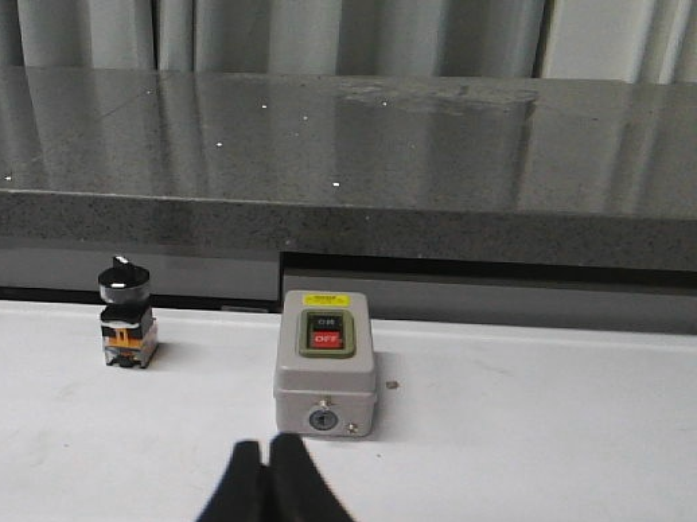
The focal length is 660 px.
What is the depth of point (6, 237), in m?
0.52
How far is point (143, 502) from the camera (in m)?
0.35
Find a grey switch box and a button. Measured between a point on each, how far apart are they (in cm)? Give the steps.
Grey switch box: at (324, 389), depth: about 38.1 cm
Button: at (327, 339), depth: about 39.8 cm
Offset across the image: about 2.8 cm
Depth offset = 39.8 - 38.1 = 1.7 cm
Straight-line distance = sqrt(offset across the image^2 + depth offset^2) = sqrt(2.8^2 + 1.7^2) = 3.3 cm
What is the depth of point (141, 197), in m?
0.50
